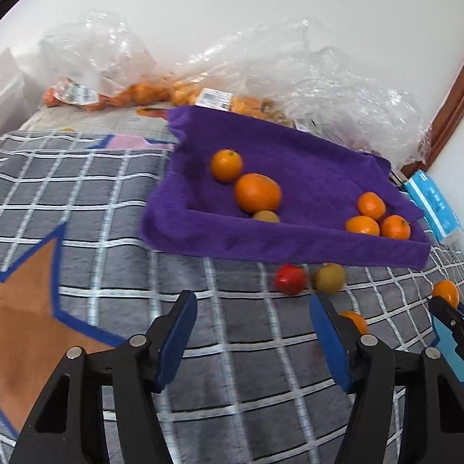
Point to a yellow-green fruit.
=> 330,279
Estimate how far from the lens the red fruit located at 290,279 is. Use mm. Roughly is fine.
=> That's 164 millimetres.
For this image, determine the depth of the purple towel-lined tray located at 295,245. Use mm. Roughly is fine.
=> Maybe 179 millimetres.
